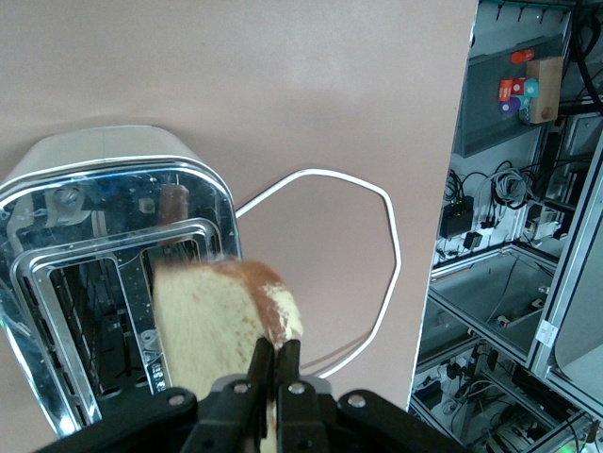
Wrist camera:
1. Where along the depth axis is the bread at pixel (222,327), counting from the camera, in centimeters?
18.1 centimeters
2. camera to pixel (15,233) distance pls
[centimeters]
20.0 centimeters
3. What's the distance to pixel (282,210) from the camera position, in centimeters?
48.2 centimeters
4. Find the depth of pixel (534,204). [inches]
75.6 inches
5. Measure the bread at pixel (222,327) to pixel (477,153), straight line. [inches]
65.3 inches
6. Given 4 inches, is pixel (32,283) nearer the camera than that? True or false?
false
